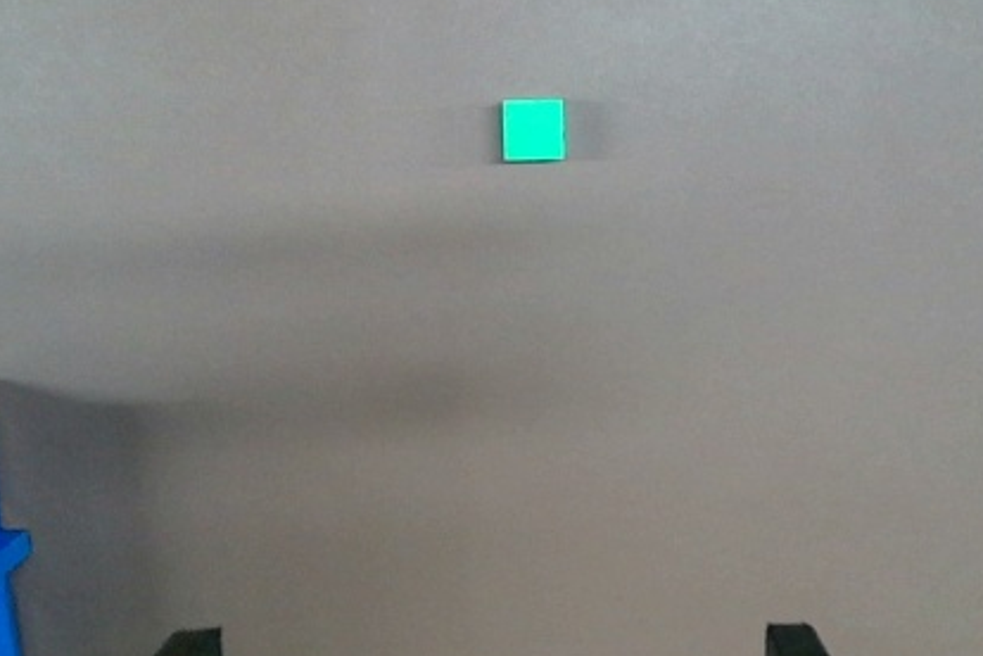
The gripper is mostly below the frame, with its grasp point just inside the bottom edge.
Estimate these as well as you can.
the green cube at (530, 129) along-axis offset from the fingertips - 40.1 cm
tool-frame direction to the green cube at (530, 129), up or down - up
